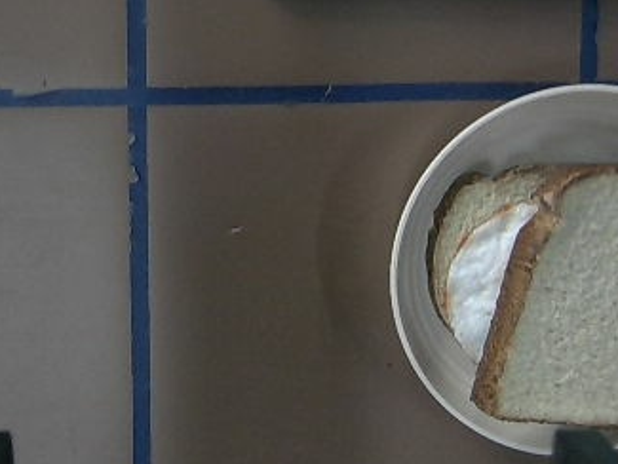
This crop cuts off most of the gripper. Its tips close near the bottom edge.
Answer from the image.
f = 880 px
**Question:** Tool tip moves 10 centimeters along its heading. Still short of the bread located at x=592, y=297 afterwards? (Y/N)
**Answer:** Y.

**Question:** Am I to the right of the bread located at x=592, y=297, meaning I should slide left? (Y/N)
**Answer:** N.

